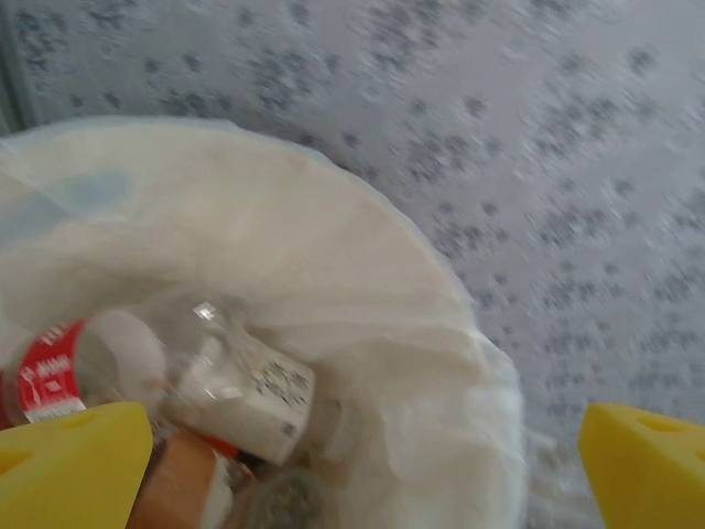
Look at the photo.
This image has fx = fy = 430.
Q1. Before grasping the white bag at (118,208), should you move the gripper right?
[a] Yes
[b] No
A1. b

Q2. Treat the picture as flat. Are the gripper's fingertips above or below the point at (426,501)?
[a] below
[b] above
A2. b

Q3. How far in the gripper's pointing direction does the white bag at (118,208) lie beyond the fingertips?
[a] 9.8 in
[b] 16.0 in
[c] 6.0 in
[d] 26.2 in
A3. c

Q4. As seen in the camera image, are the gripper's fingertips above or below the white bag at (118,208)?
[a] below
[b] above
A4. a

